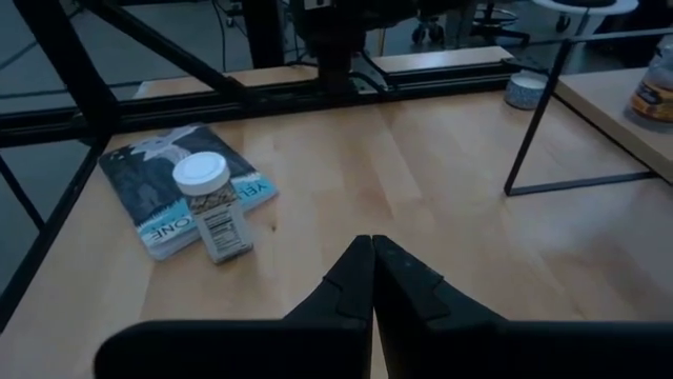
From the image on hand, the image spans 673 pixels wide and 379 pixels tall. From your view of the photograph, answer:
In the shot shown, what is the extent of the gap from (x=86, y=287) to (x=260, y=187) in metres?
0.200

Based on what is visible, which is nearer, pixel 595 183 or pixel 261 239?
pixel 261 239

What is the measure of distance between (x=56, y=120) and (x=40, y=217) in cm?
20.9

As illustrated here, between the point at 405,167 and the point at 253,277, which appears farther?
the point at 405,167

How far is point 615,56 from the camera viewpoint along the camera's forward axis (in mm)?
2500

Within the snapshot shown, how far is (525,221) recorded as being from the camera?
37.7 cm

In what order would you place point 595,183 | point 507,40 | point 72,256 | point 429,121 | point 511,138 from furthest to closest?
point 507,40, point 429,121, point 511,138, point 595,183, point 72,256

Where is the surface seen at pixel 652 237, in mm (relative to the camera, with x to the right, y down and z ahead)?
(328, 49, 354)

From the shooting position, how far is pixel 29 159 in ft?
1.683

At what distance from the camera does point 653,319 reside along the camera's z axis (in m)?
0.292

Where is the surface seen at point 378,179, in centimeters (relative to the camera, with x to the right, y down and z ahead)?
(4.8, -1.4, 43.4)

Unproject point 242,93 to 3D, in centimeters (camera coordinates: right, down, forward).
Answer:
(-15.3, -15.2, 53.1)

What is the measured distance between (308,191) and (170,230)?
6.29 inches

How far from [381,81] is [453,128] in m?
0.147

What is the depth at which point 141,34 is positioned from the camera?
0.456 m

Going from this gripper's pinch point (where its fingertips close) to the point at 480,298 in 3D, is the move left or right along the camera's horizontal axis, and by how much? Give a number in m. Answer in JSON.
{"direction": "right", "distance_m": 0.118}

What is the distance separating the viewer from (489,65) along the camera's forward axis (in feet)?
2.047

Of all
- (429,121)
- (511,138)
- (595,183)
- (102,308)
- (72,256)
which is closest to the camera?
(102,308)

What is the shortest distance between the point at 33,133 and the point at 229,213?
43.3cm

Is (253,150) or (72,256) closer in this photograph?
(72,256)

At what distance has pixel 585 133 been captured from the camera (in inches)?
19.48

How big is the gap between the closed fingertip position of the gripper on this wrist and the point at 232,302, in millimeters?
250

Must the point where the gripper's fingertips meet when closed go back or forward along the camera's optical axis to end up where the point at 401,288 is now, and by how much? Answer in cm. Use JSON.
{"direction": "back", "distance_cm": 3.9}

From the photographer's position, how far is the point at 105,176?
45.7cm

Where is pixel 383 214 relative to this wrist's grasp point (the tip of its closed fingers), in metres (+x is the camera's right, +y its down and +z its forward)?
(0.039, 0.009, 0.282)

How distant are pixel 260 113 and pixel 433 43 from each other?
8.240ft

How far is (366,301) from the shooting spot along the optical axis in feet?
0.212
